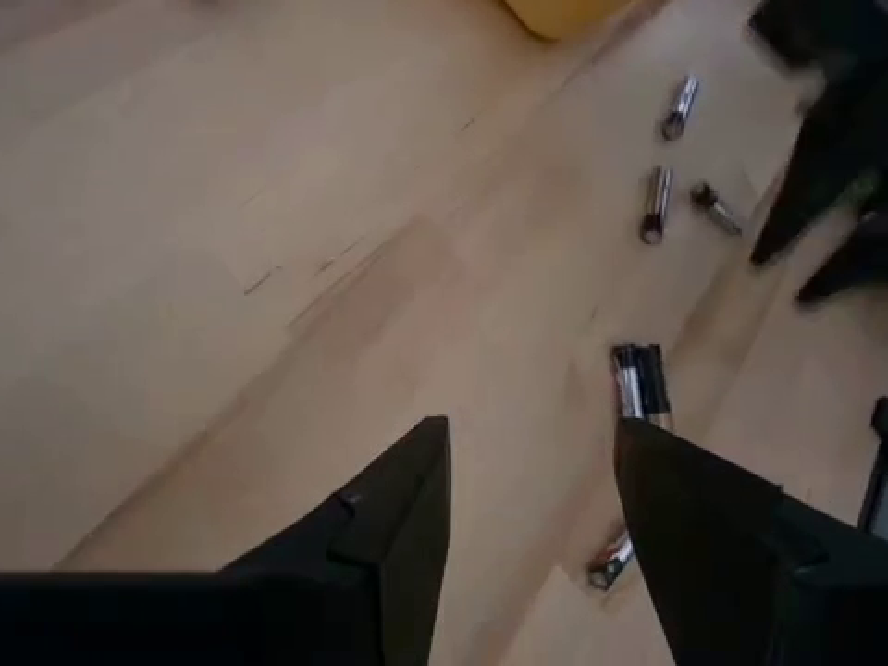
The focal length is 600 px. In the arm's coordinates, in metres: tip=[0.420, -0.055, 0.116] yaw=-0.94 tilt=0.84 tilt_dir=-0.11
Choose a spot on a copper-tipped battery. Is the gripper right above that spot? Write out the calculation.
Copper-tipped battery: pixel (661, 176)
Where the gripper would land: (305, 460)
Offset right in the image ~ 0.176 m
Offset up in the image ~ 0.149 m
Image right, in the arm's axes = (cos(yaw), sin(yaw)) = (cos(-0.94), sin(-0.94)) = (0.590, -0.808)
Image up, in the arm's axes = (-sin(yaw), cos(yaw)) = (0.808, 0.590)
Move = offset right * image right + offset up * image up = 0.176 * (0.590, -0.808) + 0.149 * (0.808, 0.590) = (0.224, -0.054) m
New position = tip + move = (0.420, -0.055) + (0.224, -0.054) = (0.644, -0.109) m
Distance to move = sqrt(0.224**2 + (-0.054)**2) = 0.230 m
Lined up (within 0.02 m)? 0.230 >= 0.02, so no
